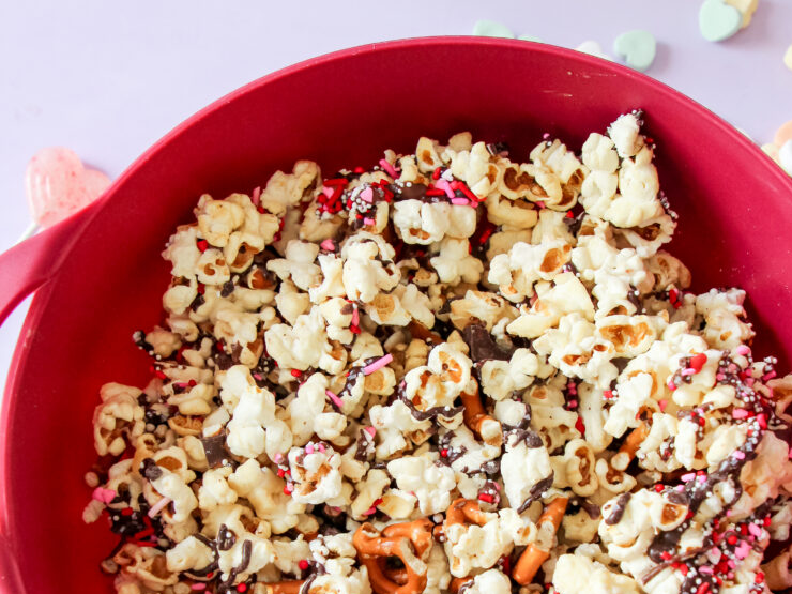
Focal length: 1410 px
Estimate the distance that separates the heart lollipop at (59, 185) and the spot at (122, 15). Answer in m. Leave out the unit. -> 0.060
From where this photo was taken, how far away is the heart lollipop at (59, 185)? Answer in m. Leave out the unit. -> 0.441
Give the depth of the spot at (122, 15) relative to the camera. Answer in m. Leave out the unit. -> 0.452
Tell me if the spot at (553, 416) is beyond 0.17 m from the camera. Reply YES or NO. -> YES
